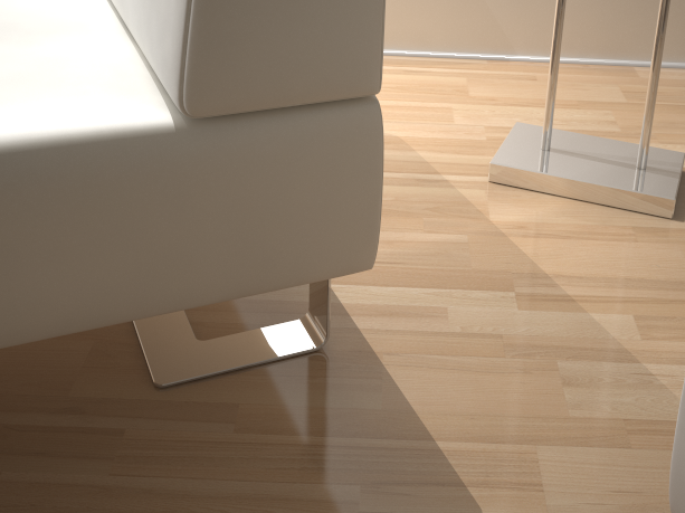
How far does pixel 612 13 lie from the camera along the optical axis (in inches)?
78.4

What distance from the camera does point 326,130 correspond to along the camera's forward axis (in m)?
0.88

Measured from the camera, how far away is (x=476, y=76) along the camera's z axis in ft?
6.46

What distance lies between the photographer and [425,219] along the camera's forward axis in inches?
57.6

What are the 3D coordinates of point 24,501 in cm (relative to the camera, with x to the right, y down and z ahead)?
(-30, 22, 100)

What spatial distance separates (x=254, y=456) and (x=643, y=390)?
1.44 feet

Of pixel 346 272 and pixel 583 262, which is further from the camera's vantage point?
pixel 583 262

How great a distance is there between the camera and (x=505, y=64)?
6.67 ft

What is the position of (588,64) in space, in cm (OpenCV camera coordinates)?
(53, -40, 204)

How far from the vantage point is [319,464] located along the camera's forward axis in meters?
1.04

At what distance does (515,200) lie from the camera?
1.52 metres

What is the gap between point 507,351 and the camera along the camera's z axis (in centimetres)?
120

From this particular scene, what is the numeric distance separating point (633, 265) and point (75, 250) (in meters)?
0.81

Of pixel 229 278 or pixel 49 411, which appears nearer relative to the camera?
pixel 229 278

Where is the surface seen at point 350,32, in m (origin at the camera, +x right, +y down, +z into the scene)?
(0.01, -0.19, 0.84)

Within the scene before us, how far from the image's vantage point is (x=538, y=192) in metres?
1.54

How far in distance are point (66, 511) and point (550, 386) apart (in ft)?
1.71

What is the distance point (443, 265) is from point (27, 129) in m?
0.69

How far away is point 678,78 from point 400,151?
28.1 inches

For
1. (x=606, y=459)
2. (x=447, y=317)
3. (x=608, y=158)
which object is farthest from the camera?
(x=608, y=158)

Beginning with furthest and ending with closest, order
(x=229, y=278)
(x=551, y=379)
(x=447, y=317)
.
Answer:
(x=447, y=317), (x=551, y=379), (x=229, y=278)

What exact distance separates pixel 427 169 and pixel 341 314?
428 millimetres

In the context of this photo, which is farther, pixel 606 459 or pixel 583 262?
pixel 583 262
